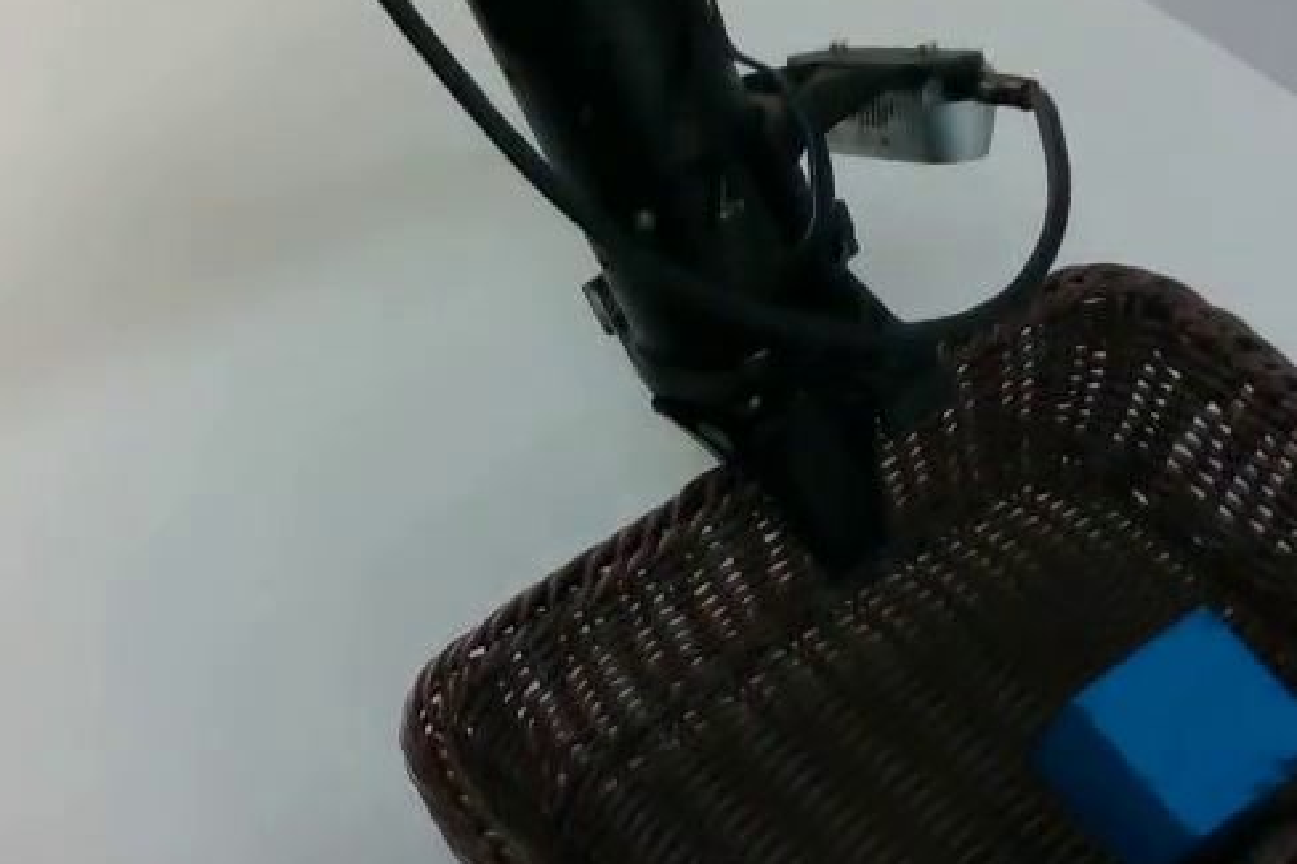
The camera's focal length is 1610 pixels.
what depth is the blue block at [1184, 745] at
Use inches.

The camera sees the blue block at [1184, 745] at a depth of 17.6 inches.

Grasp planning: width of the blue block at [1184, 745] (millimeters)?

Edge to edge, the blue block at [1184, 745] spans 67 millimeters.

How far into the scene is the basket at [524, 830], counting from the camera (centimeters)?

The camera sees the basket at [524, 830] at a depth of 44.5 centimeters.

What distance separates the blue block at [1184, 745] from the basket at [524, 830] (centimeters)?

The distance from the blue block at [1184, 745] to the basket at [524, 830] is 18.2 centimeters.

